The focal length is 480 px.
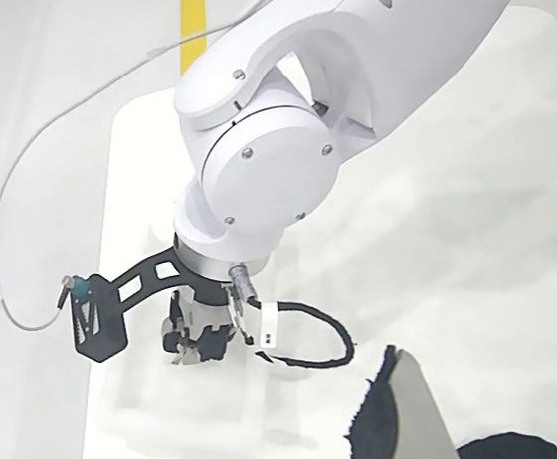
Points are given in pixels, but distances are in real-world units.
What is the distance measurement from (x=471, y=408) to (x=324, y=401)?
0.408ft

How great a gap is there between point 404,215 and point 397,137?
0.114 metres

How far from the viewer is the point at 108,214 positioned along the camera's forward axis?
2.125ft

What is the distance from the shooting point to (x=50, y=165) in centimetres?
164.6

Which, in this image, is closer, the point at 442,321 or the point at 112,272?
the point at 442,321

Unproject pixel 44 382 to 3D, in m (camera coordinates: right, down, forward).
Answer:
(-0.610, 0.403, 1.145)

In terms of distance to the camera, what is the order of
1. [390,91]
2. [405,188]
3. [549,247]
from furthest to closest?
[405,188] → [549,247] → [390,91]

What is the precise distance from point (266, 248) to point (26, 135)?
1.768 meters

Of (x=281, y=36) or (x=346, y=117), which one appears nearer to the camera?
(x=281, y=36)

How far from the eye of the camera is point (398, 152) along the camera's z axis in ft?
2.145

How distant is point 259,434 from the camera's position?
46.0 centimetres

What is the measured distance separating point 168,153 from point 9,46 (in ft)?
6.607

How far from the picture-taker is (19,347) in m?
1.214

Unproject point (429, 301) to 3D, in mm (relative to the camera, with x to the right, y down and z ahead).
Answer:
(147, 74, 539)

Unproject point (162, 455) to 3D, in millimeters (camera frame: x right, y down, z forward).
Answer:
(-109, 230, 454)

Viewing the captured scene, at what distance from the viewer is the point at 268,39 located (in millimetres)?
267

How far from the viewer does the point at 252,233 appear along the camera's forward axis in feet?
1.003

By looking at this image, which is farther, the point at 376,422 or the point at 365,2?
the point at 365,2

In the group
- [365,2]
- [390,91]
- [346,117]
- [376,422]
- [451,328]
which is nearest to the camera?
[376,422]

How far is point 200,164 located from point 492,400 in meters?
0.357

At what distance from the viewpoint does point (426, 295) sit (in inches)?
21.41

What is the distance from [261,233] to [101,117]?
1.635 metres

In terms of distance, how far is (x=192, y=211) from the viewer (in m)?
0.337
